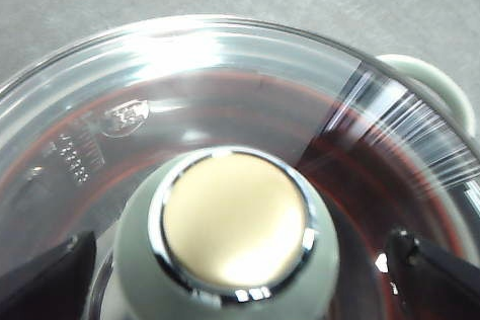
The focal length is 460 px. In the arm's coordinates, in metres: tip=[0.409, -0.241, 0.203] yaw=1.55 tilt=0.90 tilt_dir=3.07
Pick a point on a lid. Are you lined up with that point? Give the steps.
Lid: pixel (46, 164)
Spot straight below the gripper: (243, 243)
Offset right in the image: about -0.088 m
Offset up in the image: about 0.060 m
Image right, in the arm's axes = (cos(yaw), sin(yaw)) = (cos(1.55), sin(1.55)) = (0.021, 1.000)
Image up, in the arm's axes = (-sin(yaw), cos(yaw)) = (-1.000, 0.021)
Move = offset right * image right + offset up * image up = -0.088 * (0.021, 1.000) + 0.060 * (-1.000, 0.021) = (-0.062, -0.087) m
Target = tip + move = (0.409, -0.241) + (-0.062, -0.087) = (0.347, -0.328) m
Distance to move = sqrt((-0.062)^2 + (-0.087)^2) = 0.107 m
Lined up (within 0.02 m)? 0.107 >= 0.02, so no
